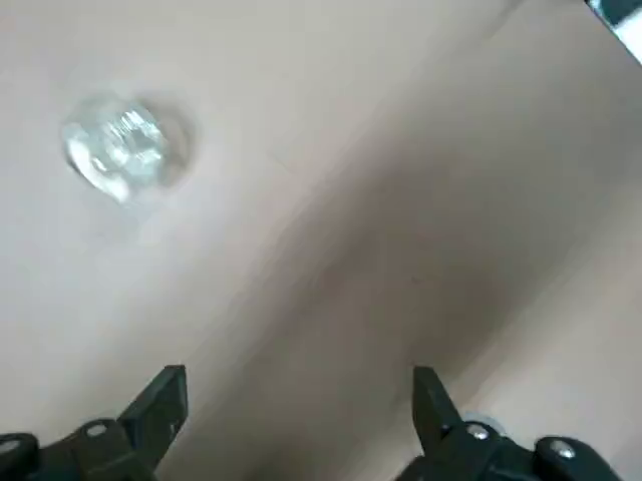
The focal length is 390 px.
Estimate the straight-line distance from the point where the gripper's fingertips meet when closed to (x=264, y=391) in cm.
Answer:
28.7

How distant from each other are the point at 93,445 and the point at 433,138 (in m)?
0.359

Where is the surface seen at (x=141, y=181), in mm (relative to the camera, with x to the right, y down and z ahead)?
(-169, -60, 363)

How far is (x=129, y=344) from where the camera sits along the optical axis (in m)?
0.394

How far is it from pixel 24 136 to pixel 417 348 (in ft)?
1.416

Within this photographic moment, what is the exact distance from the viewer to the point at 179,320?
393 mm

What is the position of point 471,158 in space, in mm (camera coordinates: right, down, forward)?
(147, -86, 381)

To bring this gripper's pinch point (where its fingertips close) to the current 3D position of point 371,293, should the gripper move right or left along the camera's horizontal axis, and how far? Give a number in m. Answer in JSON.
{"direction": "right", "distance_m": 0.059}

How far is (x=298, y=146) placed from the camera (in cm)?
36.6

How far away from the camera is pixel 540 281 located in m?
0.415

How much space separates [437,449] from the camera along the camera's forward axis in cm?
9.4

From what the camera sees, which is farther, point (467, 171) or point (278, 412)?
point (278, 412)

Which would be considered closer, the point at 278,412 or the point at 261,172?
the point at 261,172

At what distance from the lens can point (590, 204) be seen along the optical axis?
40.1cm

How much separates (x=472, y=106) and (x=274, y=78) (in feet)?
0.622

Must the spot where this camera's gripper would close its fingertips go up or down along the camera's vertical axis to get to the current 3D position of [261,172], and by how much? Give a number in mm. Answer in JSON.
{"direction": "up", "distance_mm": 120}

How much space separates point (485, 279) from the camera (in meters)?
0.410

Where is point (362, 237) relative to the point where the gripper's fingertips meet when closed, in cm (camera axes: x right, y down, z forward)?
(4.8, -5.9, 23.4)

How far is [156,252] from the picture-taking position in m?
0.377

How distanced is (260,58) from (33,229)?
0.871 feet

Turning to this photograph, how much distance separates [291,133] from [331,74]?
65mm

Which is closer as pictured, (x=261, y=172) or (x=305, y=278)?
(x=261, y=172)

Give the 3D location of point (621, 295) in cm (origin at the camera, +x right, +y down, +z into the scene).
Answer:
(33.1, 5.4, 42.7)

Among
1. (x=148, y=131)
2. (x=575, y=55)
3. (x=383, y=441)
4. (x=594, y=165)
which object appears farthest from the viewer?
(x=383, y=441)

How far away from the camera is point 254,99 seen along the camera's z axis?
354 mm

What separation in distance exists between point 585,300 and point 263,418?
37.7cm

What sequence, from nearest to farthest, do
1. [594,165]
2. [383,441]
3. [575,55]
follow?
[575,55]
[594,165]
[383,441]
